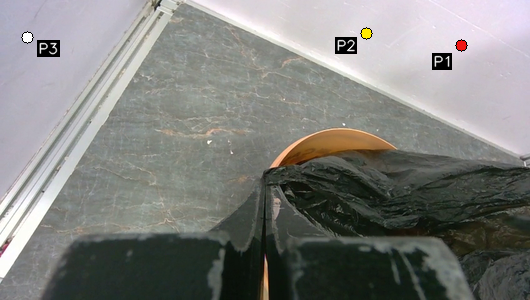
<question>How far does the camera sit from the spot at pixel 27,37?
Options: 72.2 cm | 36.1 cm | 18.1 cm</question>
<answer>36.1 cm</answer>
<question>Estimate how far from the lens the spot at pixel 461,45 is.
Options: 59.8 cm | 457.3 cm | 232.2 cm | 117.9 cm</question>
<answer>59.8 cm</answer>
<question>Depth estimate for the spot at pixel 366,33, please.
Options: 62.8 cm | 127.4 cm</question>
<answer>62.8 cm</answer>
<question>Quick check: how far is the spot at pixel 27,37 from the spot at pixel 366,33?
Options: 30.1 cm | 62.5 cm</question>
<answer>62.5 cm</answer>
